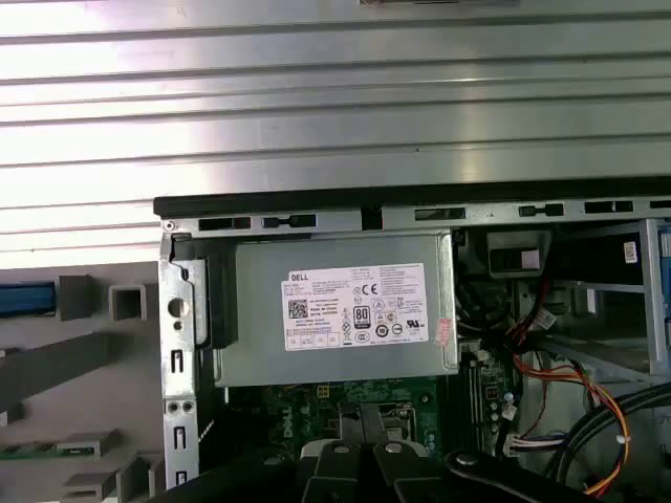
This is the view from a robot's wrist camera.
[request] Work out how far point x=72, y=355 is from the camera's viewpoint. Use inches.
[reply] 12.5 inches
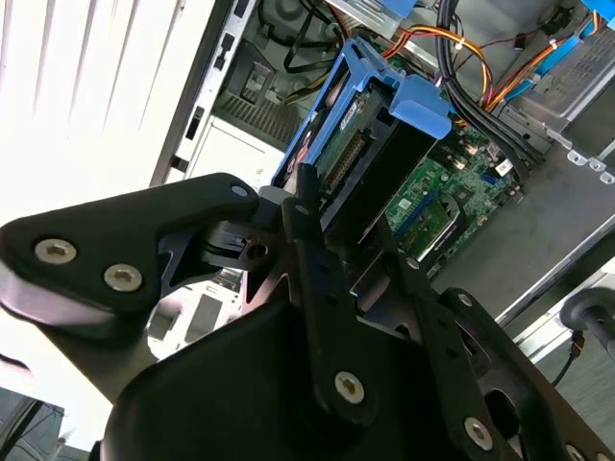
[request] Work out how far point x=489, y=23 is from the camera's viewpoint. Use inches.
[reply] 14.8 inches
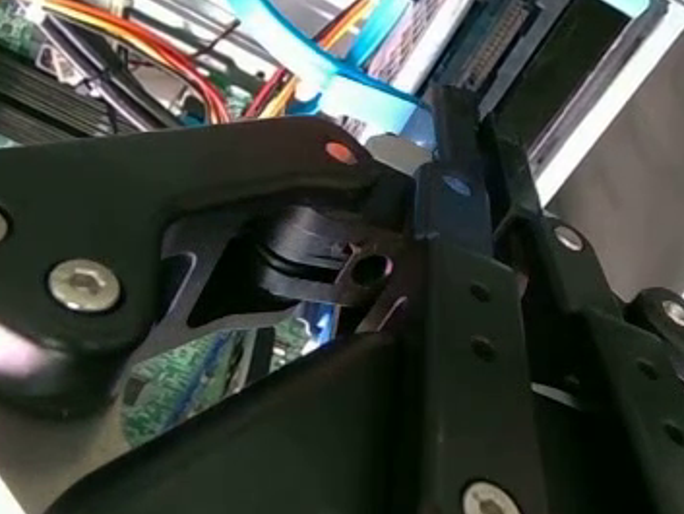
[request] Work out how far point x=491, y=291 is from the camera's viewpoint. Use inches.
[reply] 3.7 inches
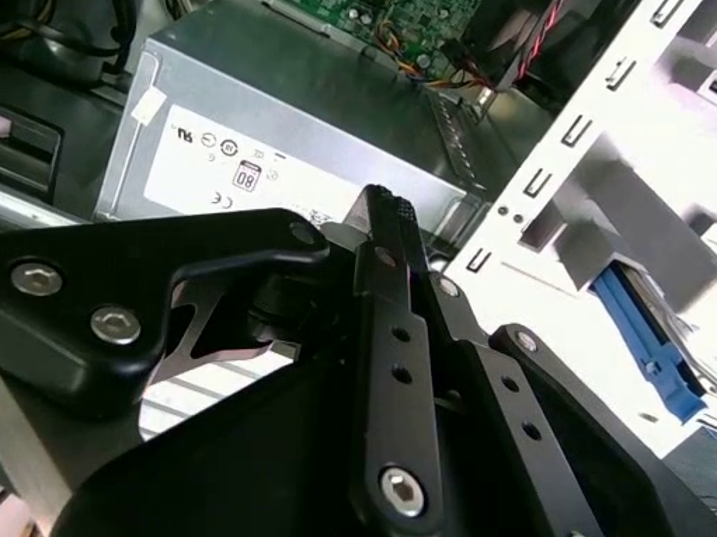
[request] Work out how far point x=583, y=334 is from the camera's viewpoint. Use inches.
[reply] 18.2 inches
